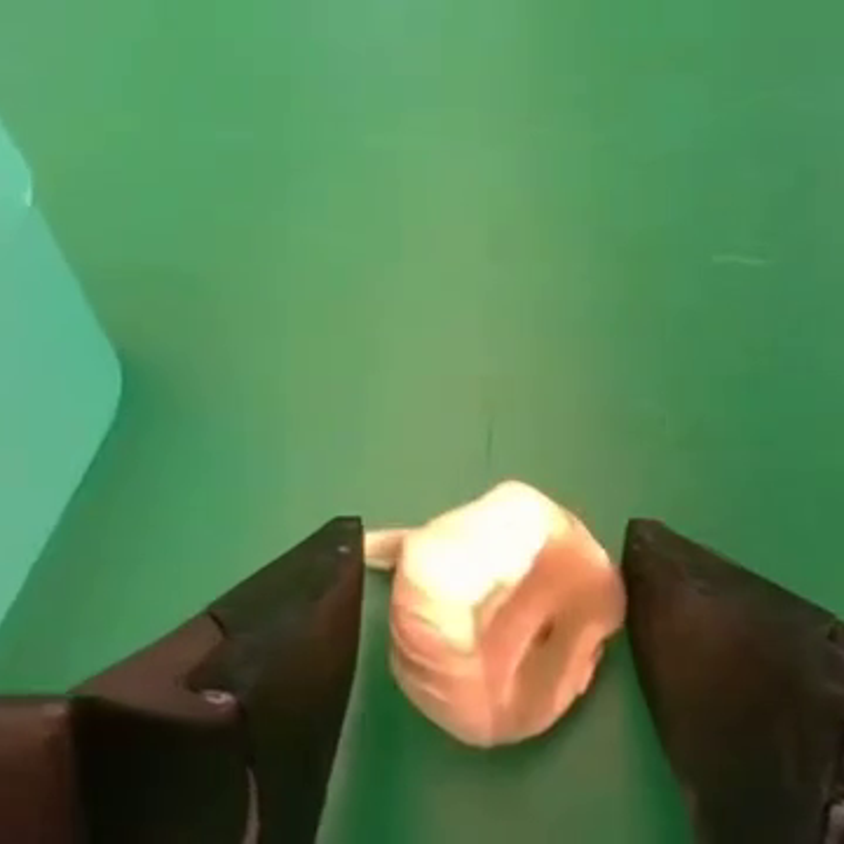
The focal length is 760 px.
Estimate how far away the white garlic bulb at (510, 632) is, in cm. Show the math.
True size: about 3.2 cm
Endpoints: (463, 507), (547, 731)
Size in the image = sqrt((547 - 463)^2 + (731 - 507)^2) = 239 px
Depth = focal length * true size / size in the image = 760 * 3.2 / 239 = 10.2 cm
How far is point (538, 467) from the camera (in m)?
0.124
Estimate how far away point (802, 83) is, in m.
0.162
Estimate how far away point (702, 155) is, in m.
0.155
